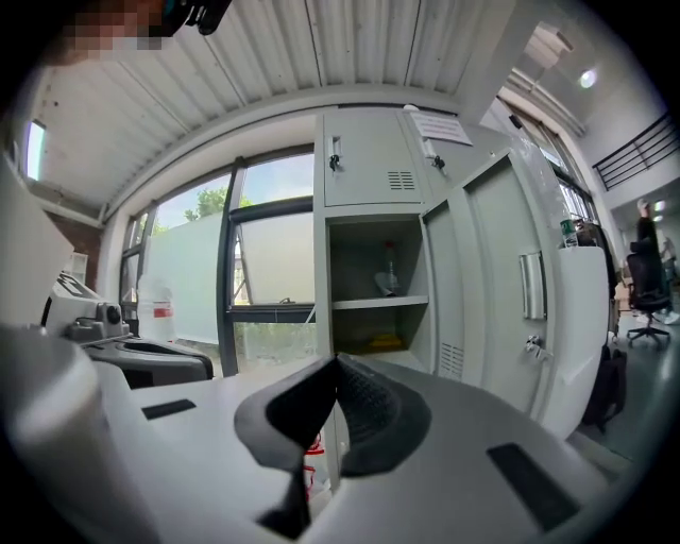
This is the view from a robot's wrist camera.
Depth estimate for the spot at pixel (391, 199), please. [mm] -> 376 mm
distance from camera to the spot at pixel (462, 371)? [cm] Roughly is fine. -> 23 cm
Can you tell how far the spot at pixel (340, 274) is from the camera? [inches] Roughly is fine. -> 28 in
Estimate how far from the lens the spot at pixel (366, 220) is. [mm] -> 396 mm
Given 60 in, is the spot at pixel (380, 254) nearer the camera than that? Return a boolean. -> True
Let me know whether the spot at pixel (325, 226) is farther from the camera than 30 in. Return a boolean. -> False
